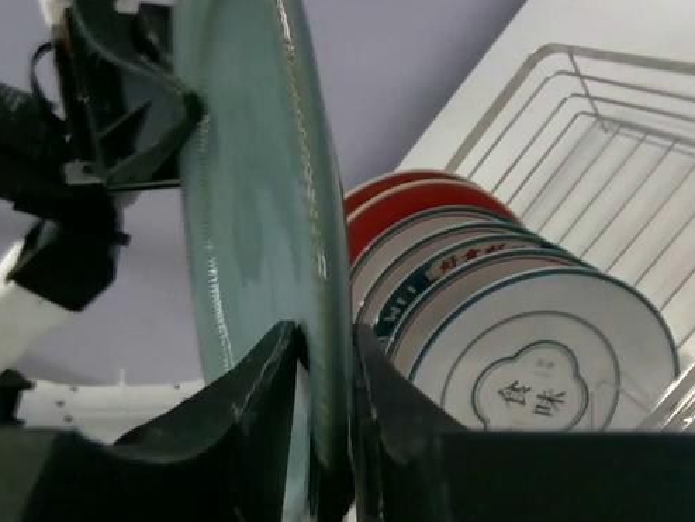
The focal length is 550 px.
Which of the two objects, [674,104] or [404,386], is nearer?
[404,386]

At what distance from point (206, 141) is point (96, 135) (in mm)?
81

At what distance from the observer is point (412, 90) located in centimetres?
83.0

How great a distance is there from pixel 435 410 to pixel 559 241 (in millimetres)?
505

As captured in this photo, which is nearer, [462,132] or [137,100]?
[137,100]

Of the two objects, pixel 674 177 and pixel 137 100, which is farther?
pixel 674 177

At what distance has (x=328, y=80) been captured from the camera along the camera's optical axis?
777 millimetres

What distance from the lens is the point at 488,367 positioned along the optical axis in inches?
14.50

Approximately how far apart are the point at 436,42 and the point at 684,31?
340 millimetres

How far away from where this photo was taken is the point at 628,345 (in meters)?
0.37

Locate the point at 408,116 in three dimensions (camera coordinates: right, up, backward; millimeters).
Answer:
(93, 221, -845)

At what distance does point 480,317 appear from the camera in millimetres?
352

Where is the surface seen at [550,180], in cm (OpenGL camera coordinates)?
(21.8, 8.6, -59.4)

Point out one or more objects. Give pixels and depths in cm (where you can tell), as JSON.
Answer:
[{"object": "rack", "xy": [615, 141], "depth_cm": 55.7}, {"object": "plate", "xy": [249, 141]}]

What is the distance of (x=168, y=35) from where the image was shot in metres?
0.29

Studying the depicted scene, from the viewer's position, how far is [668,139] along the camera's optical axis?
1.685 ft

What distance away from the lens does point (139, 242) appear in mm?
773

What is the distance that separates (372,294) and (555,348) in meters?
0.13
